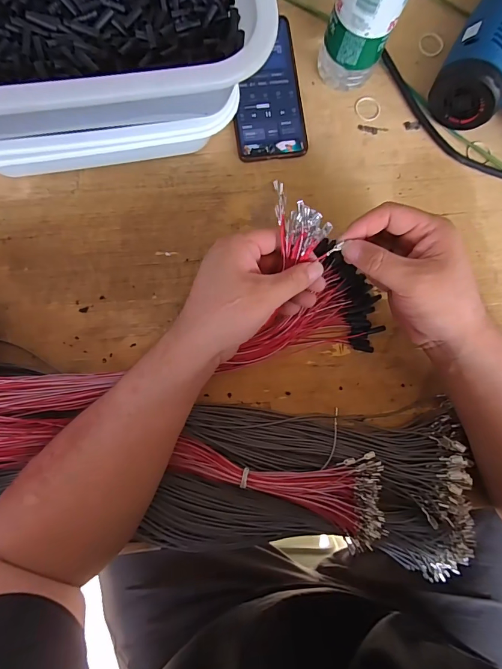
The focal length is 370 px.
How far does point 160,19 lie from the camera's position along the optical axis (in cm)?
30.3

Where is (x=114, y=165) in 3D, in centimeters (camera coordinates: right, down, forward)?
(-14.9, -18.4, 40.1)

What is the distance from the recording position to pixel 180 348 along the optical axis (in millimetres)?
283

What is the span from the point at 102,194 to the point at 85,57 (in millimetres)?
147

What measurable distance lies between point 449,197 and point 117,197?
0.369 meters

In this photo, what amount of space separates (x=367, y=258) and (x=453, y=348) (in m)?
0.106

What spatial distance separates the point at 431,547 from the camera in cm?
36.4

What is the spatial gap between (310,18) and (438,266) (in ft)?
1.150

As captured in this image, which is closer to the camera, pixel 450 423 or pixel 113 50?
pixel 113 50

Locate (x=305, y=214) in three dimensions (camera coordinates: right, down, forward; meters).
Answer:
(0.043, -0.094, 0.288)

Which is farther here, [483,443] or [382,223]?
[483,443]

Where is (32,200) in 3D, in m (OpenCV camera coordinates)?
(-0.233, -0.143, 0.393)

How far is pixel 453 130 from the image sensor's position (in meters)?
0.421

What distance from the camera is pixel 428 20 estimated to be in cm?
42.9

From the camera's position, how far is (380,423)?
38.8 cm

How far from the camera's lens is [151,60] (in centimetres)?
28.4

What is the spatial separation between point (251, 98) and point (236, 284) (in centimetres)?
25.6

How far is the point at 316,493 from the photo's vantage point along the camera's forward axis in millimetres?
342

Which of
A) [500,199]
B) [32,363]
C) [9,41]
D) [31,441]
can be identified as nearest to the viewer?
[9,41]

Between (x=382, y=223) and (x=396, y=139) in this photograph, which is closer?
(x=382, y=223)

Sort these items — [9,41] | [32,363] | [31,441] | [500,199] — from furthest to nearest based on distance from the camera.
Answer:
[500,199] > [32,363] > [31,441] > [9,41]

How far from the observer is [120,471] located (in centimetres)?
28.5

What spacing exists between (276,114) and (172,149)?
0.400ft
